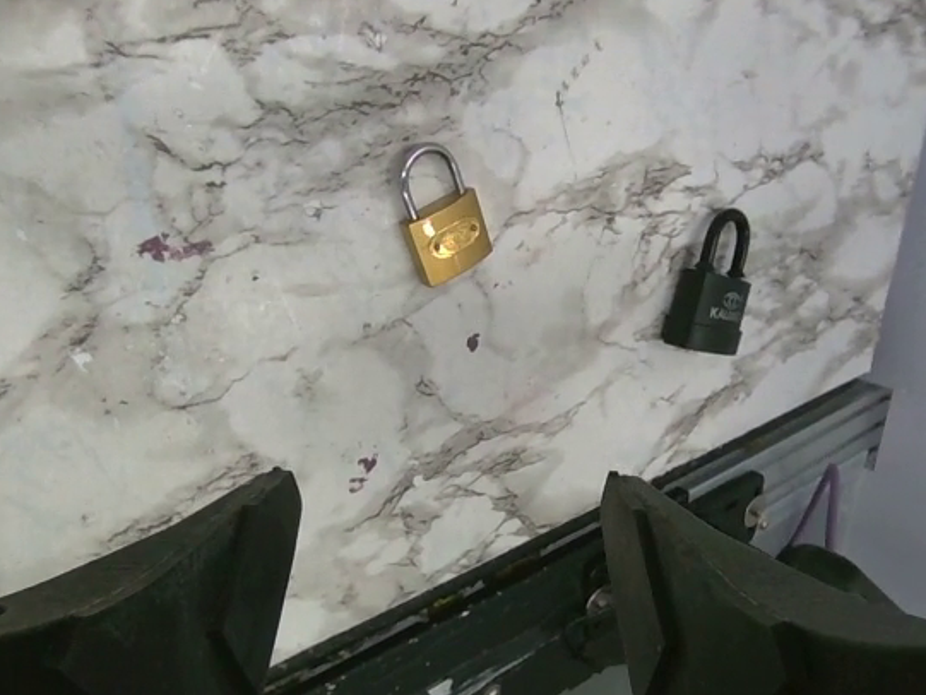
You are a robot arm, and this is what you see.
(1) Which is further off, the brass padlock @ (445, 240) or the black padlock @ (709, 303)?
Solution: the black padlock
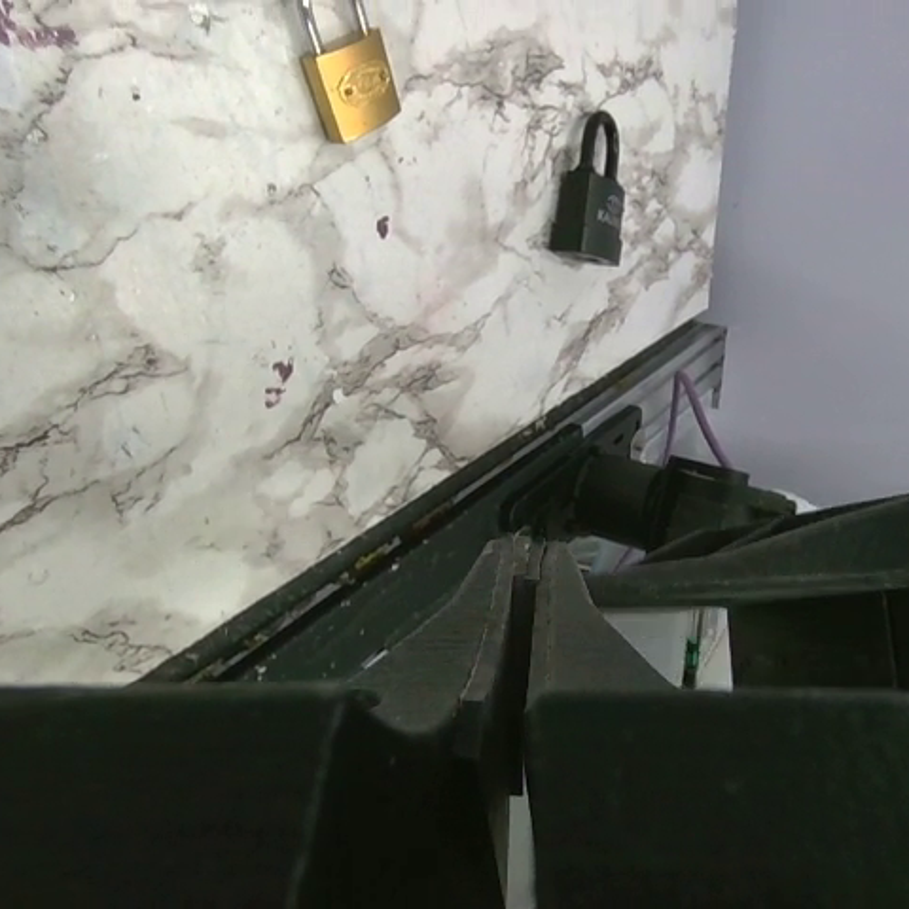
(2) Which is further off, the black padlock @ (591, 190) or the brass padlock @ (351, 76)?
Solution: the black padlock
